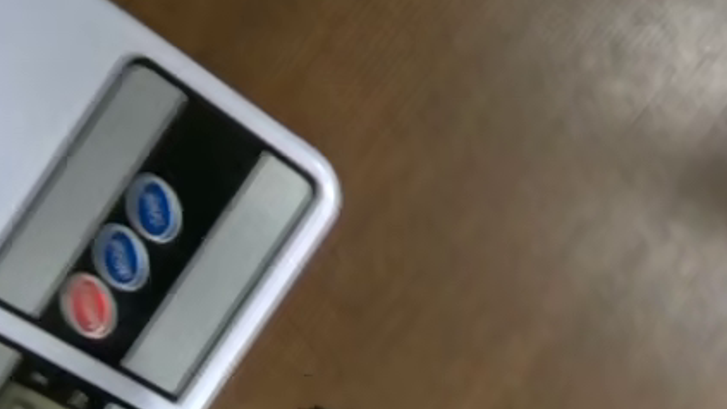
Point <181, 30> is at a depth of 15 cm.
Along the camera's viewing axis, point <471, 155> is 17 cm out.
distance from point <471, 155> to point <629, 390> is roughly 9 cm
For point <346, 172> versus point <155, 346>, the deeper object is point <346, 172>.
The estimated depth of point <619, 43> from the camera is 18 cm.
